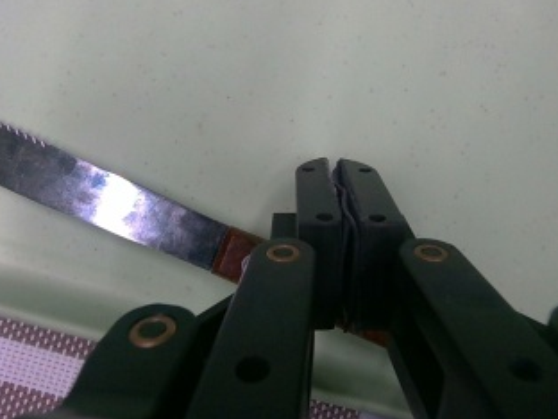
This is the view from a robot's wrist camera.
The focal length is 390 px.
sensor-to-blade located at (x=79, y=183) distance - 11.0 centimetres
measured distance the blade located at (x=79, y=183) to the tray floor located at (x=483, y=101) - 11.9 centimetres
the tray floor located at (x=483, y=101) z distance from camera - 11.2 centimetres
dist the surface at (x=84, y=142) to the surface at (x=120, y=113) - 1.3 centimetres
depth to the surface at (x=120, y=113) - 11.1 centimetres
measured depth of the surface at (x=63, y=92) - 11.2 centimetres
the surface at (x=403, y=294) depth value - 7.2 centimetres
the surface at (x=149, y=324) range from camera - 6.2 centimetres
